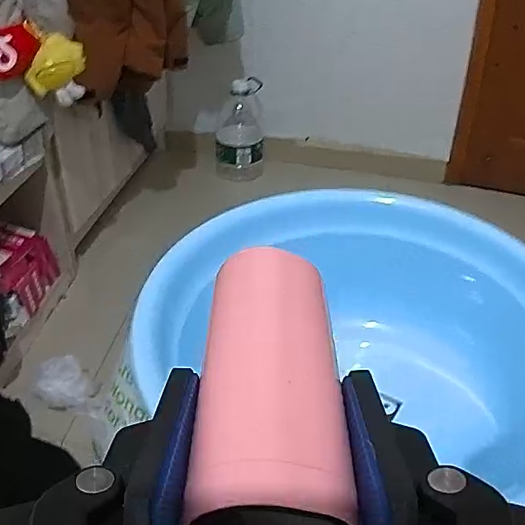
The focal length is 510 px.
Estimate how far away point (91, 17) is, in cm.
90.9
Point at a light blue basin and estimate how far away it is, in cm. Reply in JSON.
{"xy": [462, 325], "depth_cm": 34.3}
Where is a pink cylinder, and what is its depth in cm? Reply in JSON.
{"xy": [270, 489], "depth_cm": 8.2}
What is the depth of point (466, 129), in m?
1.60
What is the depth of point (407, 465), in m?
0.08
